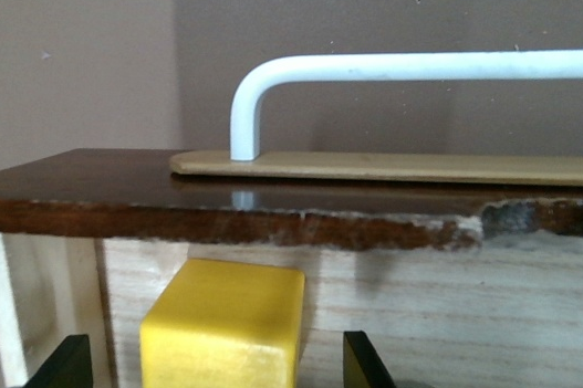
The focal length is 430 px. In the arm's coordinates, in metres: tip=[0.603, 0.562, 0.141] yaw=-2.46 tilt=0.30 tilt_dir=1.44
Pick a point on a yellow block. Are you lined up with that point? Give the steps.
Yellow block: at (219, 334)
Where the gripper would land: (217, 339)
Offset right in the picture ≈ 0.009 m
Offset up in the picture ≈ 0.026 m
Picture right, in the arm's axes = (cos(yaw), sin(yaw)) = (cos(-2.46), sin(-2.46)) = (-0.777, -0.630)
Picture up, in the arm's axes = (-sin(yaw), cos(yaw)) = (0.630, -0.777)
Move = offset right · picture right + offset up · picture up = 0.009 · (-0.777, -0.630) + 0.026 · (0.630, -0.777) = (0.009, -0.026) m
Goal = tip + move = (0.603, 0.562) + (0.009, -0.026) = (0.612, 0.536) m
Length of the move = √(0.009² + (-0.026)²) = 0.028 m
Lined up (within 0.02 m)? 0.028 ≥ 0.02, so no
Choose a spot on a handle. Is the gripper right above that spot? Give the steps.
Handle: at (551, 63)
Where the gripper would land: (217, 339)
Offset right in the picture ≈ 0.092 m
Offset up in the picture ≈ 0.102 m
Picture right, in the arm's axes = (cos(yaw), sin(yaw)) = (cos(-2.46), sin(-2.46)) = (-0.777, -0.630)
Picture up, in the arm's axes = (-sin(yaw), cos(yaw)) = (0.630, -0.777)
Move = offset right · picture right + offset up · picture up = 0.092 · (-0.777, -0.630) + 0.102 · (0.630, -0.777) = (-0.007, -0.137) m
Goal = tip + move = (0.603, 0.562) + (-0.007, -0.137) = (0.596, 0.425) m
Length of the move = √((-0.007)² + (-0.137)²) = 0.137 m
Lined up (within 0.02 m)? 0.137 ≥ 0.02, so no
